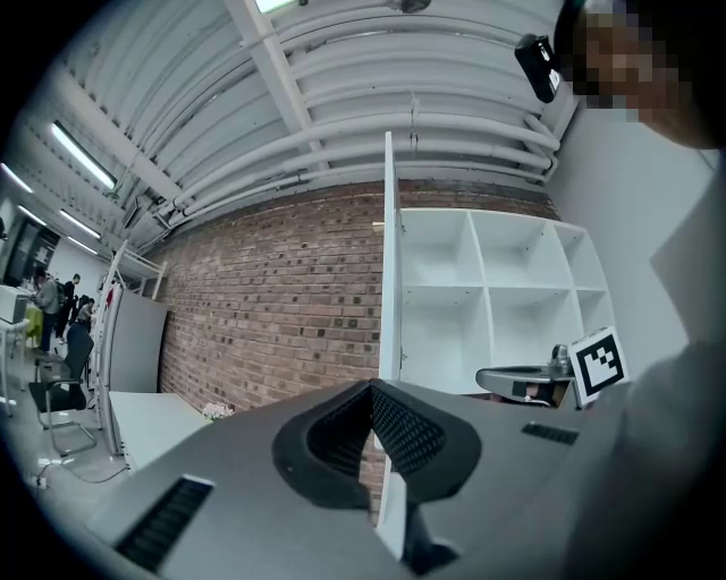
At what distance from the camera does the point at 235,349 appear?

34.5 in.

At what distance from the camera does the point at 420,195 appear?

40.0 in.

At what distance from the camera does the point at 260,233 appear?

45.7 in.

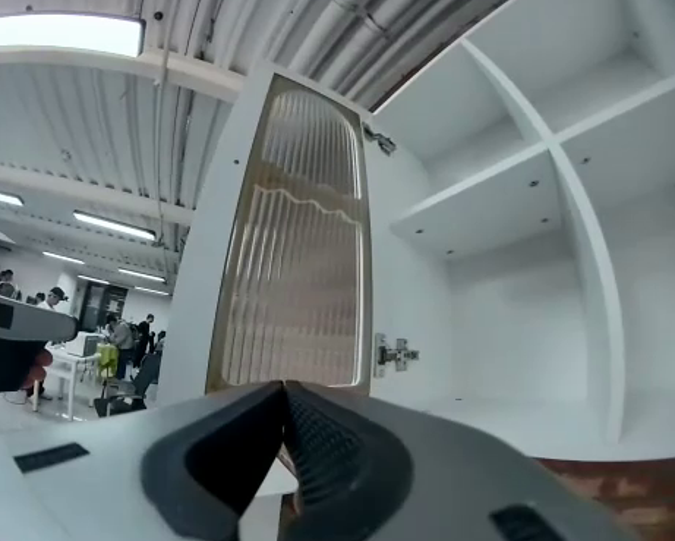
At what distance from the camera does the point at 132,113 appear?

42.7 in.

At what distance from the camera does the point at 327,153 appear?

14.0 in.

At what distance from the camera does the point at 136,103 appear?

40.3 in.

